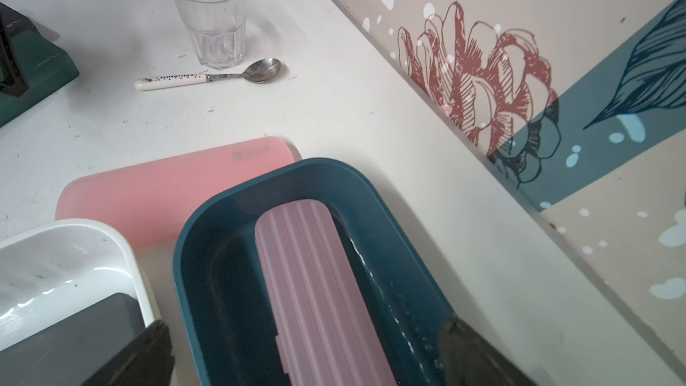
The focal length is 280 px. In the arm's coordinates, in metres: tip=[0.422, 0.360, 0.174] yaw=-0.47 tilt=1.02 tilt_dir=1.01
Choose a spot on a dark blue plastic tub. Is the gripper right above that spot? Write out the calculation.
Dark blue plastic tub: pixel (227, 314)
Spot straight below the gripper: (277, 346)
Gap right in the picture: about -0.041 m
Gap up in the picture: about 0.022 m
Picture right, in the arm's axes = (cos(yaw), sin(yaw)) = (cos(-0.47), sin(-0.47)) = (0.892, -0.453)
Picture up, in the arm's axes = (-sin(yaw), cos(yaw)) = (0.453, 0.892)
Move = gap right * picture right + gap up * picture up = -0.041 * (0.892, -0.453) + 0.022 * (0.453, 0.892) = (-0.027, 0.038) m
Goal = tip + move = (0.422, 0.360) + (-0.027, 0.038) = (0.395, 0.398) m
Distance to move = sqrt((-0.027)^2 + 0.038^2) = 0.047 m
Lined up (within 0.02 m)? 0.047 >= 0.02, so no
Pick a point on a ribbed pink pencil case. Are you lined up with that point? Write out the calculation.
Ribbed pink pencil case: pixel (335, 364)
Spot straight below the gripper: (277, 346)
Gap right in the picture: about 0.043 m
Gap up in the picture: about -0.010 m
Picture right, in the arm's axes = (cos(yaw), sin(yaw)) = (cos(-0.47), sin(-0.47)) = (0.892, -0.453)
Picture up, in the arm's axes = (-sin(yaw), cos(yaw)) = (0.453, 0.892)
Move = gap right * picture right + gap up * picture up = 0.043 * (0.892, -0.453) + (-0.010) * (0.453, 0.892) = (0.034, -0.028) m
Goal = tip + move = (0.422, 0.360) + (0.034, -0.028) = (0.456, 0.332) m
Distance to move = sqrt(0.034^2 + (-0.028)^2) = 0.044 m
Lined up (within 0.02 m)? 0.044 >= 0.02, so no
